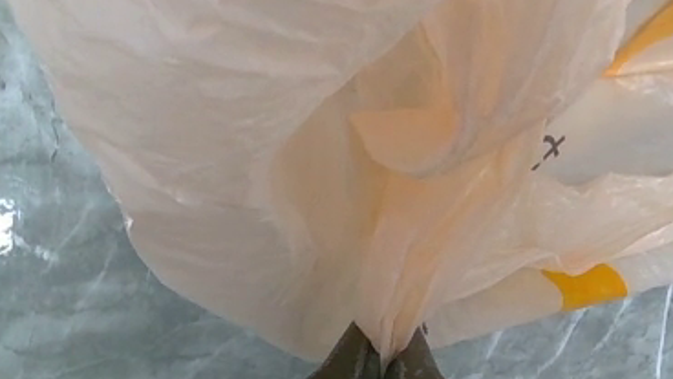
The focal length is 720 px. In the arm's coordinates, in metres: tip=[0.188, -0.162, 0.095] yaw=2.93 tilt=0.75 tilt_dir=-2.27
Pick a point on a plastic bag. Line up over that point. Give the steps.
Plastic bag: pixel (322, 26)
Where the gripper would land: (292, 239)
Offset right in the picture: about -0.016 m, ignoring height (the point only appears right of the landing spot because of the viewpoint)
Offset up in the picture: about 0.059 m
Picture right, in the arm's axes = (cos(yaw), sin(yaw)) = (cos(2.93), sin(2.93)) = (-0.978, 0.210)
Picture up, in the arm's axes = (-sin(yaw), cos(yaw)) = (-0.210, -0.978)
Move = offset right * picture right + offset up * picture up = -0.016 * (-0.978, 0.210) + 0.059 * (-0.210, -0.978) = (0.003, -0.061) m
Target = tip + move = (0.188, -0.162) + (0.003, -0.061) = (0.191, -0.223) m
Distance to move = sqrt(0.003^2 + (-0.061)^2) = 0.061 m
Lined up before moving (within 0.02 m)? 0.061 >= 0.02, so no
